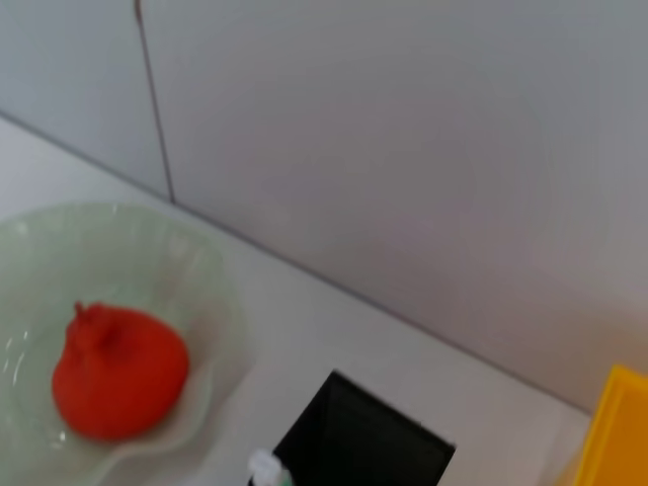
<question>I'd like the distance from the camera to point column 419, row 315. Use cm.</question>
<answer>around 45.6 centimetres</answer>
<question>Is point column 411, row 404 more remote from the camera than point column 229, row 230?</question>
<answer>no</answer>
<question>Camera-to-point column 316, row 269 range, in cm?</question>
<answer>around 48.8 centimetres</answer>
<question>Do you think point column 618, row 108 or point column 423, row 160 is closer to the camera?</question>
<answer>point column 618, row 108</answer>
